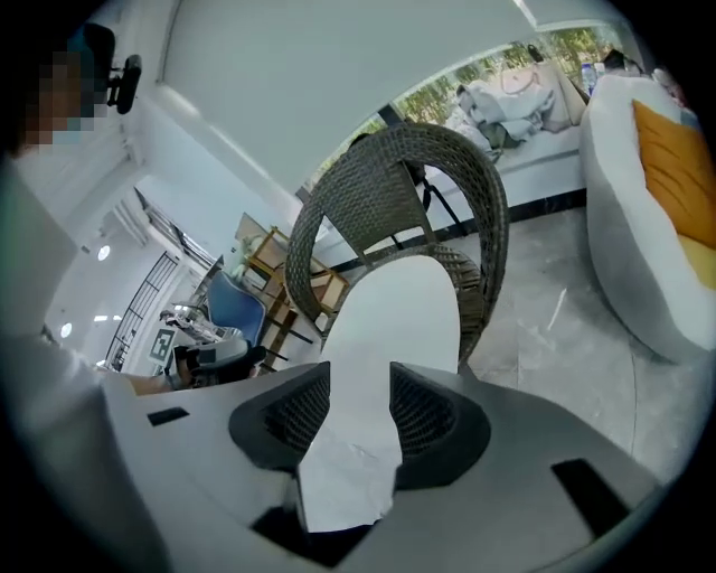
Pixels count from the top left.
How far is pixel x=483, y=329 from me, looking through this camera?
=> 21.6 cm
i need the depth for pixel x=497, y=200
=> 15.3 cm
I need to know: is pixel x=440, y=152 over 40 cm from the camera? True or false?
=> false
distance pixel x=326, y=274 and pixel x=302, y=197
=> 62.4 cm
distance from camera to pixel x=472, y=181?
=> 18.8 cm
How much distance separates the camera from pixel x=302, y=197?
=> 117.0 cm
